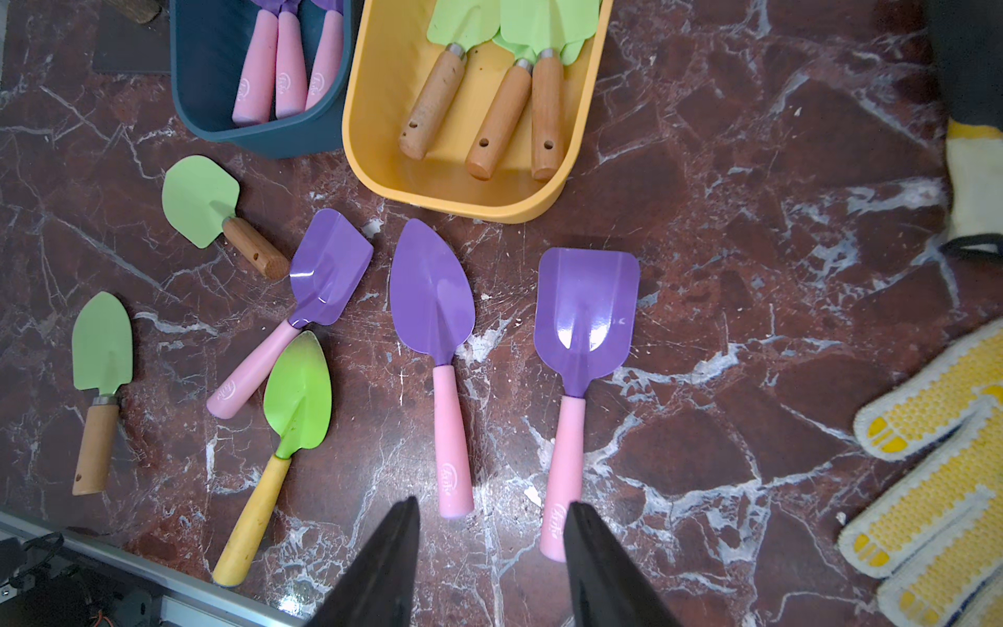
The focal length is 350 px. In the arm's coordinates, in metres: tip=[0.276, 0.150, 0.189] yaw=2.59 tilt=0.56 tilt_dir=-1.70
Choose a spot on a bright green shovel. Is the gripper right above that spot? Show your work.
Bright green shovel: at (299, 391)
Spot straight below the gripper: (551, 395)
Gap right in the picture ≈ -0.227 m
Gap up in the picture ≈ -0.005 m
Picture right, in the arm's axes = (cos(yaw), sin(yaw)) = (cos(2.59), sin(2.59)) = (-0.852, 0.524)
Picture up, in the arm's axes = (-sin(yaw), cos(yaw)) = (-0.524, -0.852)
Move = gap right · picture right + gap up · picture up = -0.227 · (-0.852, 0.524) + (-0.005) · (-0.524, -0.852) = (0.196, -0.115) m
Goal = tip + move = (0.276, 0.150) + (0.196, -0.115) = (0.472, 0.035) m
Distance to move = √(0.196² + (-0.115)²) = 0.227 m
Lined up (within 0.02 m)? 0.227 ≥ 0.02, so no
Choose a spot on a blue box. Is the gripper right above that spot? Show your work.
Blue box: at (217, 80)
Spot straight below the gripper: (551, 395)
Gap right in the picture ≈ -0.287 m
Gap up in the picture ≈ 0.252 m
Picture right, in the arm's axes = (cos(yaw), sin(yaw)) = (cos(2.59), sin(2.59)) = (-0.852, 0.524)
Picture up, in the arm's axes = (-sin(yaw), cos(yaw)) = (-0.524, -0.852)
Move = gap right · picture right + gap up · picture up = -0.287 · (-0.852, 0.524) + 0.252 · (-0.524, -0.852) = (0.112, -0.365) m
Goal = tip + move = (0.276, 0.150) + (0.112, -0.365) = (0.388, -0.215) m
Distance to move = √(0.112² + (-0.365)²) = 0.382 m
Lined up (within 0.02 m)? 0.382 ≥ 0.02, so no
